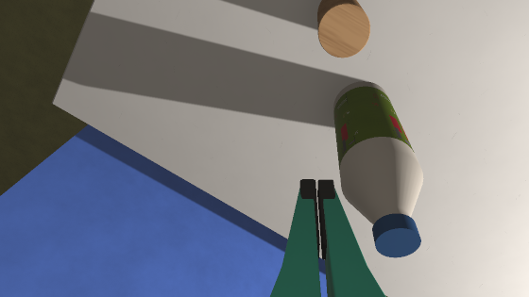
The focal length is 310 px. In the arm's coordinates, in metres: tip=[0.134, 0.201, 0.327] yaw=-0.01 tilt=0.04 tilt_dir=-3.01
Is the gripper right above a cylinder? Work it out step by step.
Cylinder: at (342, 24)
Going straight down, the gripper lands at: (315, 35)
Gap right in the image ≈ 0.020 m
Gap up in the image ≈ 0.027 m
Image right, in the arm's axes = (cos(yaw), sin(yaw)) = (cos(-0.01), sin(-0.01)) = (1.000, -0.010)
Image up, in the arm's axes = (-sin(yaw), cos(yaw)) = (0.010, 1.000)
Move = gap right × image right + gap up × image up = 0.020 × (1.000, -0.010) + 0.027 × (0.010, 1.000) = (0.020, 0.027) m
Target = tip + move = (0.134, 0.201) + (0.020, 0.027) = (0.154, 0.228) m
Length of the move = √(0.020² + 0.027²) = 0.034 m
Lined up (within 0.02 m)? 0.034 ≥ 0.02, so no
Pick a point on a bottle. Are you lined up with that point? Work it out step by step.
Bottle: at (378, 166)
Going straight down, the gripper lands at: (315, 35)
Gap right in the image ≈ 0.049 m
Gap up in the image ≈ -0.057 m
Image right, in the arm's axes = (cos(yaw), sin(yaw)) = (cos(-0.01), sin(-0.01)) = (1.000, -0.010)
Image up, in the arm's axes = (-sin(yaw), cos(yaw)) = (0.010, 1.000)
Move = gap right × image right + gap up × image up = 0.049 × (1.000, -0.010) + (-0.057) × (0.010, 1.000) = (0.048, -0.057) m
Target = tip + move = (0.134, 0.201) + (0.048, -0.057) = (0.182, 0.144) m
Length of the move = √(0.048² + (-0.057)²) = 0.075 m
Lined up (within 0.02 m)? 0.075 ≥ 0.02, so no
